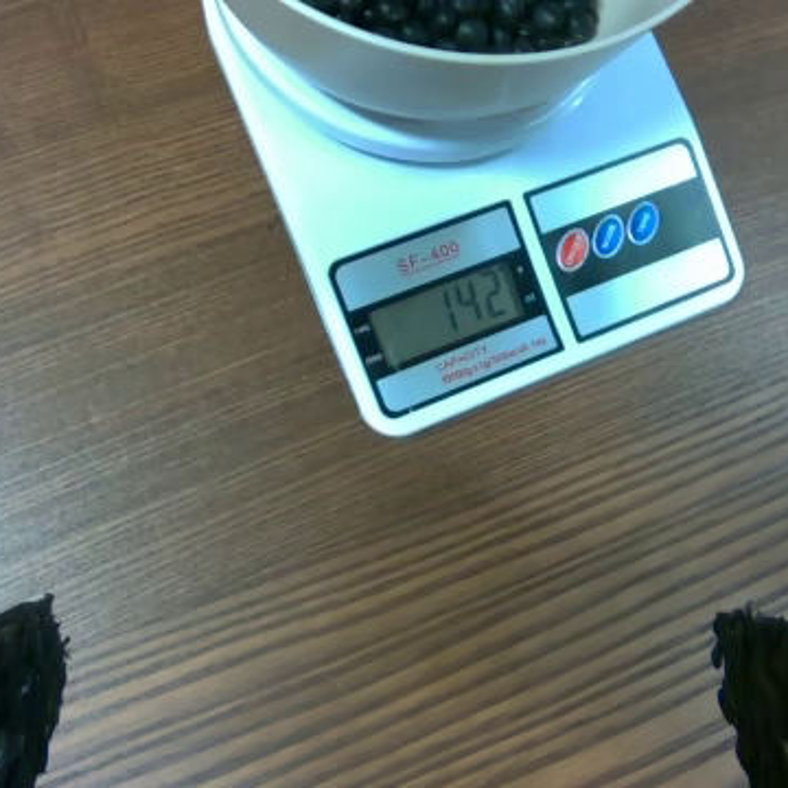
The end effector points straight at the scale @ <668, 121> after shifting 9.4 centimetres right and 4.9 centimetres up.
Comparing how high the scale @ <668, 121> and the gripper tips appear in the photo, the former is higher.
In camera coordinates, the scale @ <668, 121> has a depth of 25.5 centimetres.
